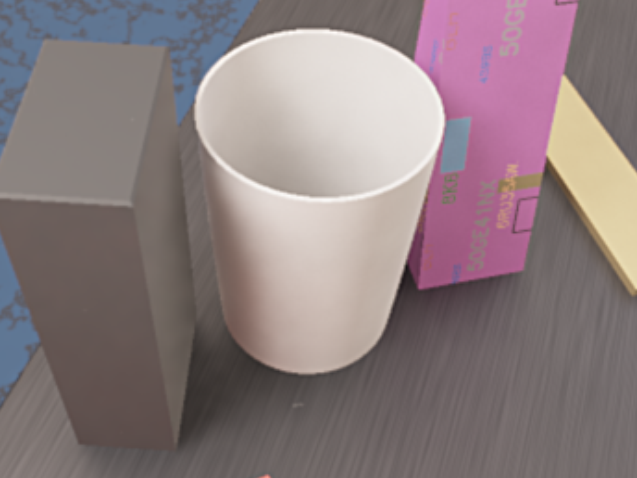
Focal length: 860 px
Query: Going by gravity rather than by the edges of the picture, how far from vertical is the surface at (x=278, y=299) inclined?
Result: approx. 3 degrees
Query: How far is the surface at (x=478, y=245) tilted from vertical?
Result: approx. 12 degrees
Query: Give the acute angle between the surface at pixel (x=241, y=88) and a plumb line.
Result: approx. 2 degrees
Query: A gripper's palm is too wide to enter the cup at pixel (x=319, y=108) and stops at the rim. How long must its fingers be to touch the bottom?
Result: approx. 0.09 metres
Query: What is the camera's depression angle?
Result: approx. 51 degrees
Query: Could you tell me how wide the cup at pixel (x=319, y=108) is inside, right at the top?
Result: approx. 0.07 metres
